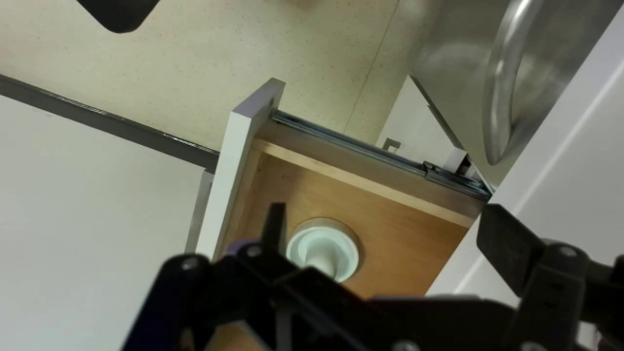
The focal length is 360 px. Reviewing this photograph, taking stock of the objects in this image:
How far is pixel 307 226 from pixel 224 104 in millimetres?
889

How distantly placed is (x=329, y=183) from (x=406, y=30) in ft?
2.652

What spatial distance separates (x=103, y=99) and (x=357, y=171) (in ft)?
4.117

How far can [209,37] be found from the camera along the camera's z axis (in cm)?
115.6

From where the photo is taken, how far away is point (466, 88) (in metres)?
0.498

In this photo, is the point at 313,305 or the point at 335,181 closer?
the point at 313,305

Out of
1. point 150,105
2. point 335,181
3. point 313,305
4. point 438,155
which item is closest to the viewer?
point 313,305

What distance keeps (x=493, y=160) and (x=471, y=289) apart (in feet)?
0.422

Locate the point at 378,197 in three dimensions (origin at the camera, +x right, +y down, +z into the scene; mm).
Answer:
(83, 26, 468)

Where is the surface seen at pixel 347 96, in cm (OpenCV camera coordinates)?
(10.9, -27.1, 119.4)

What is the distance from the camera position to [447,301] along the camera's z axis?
3.79 inches

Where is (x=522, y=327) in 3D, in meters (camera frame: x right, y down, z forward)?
(0.044, 0.032, 0.075)

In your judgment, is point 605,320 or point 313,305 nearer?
point 313,305

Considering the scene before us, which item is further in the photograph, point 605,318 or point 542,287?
point 605,318

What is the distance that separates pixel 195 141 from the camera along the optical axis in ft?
4.378

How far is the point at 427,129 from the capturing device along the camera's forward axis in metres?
0.642

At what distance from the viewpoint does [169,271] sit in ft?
0.336

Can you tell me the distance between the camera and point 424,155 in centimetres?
60.6

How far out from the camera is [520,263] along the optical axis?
0.129m

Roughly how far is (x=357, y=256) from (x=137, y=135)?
1.074 m

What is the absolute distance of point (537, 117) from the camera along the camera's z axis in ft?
1.054

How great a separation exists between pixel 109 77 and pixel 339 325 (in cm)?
143.0

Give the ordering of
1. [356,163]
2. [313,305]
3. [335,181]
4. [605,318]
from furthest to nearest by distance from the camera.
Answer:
[335,181] > [356,163] > [605,318] > [313,305]
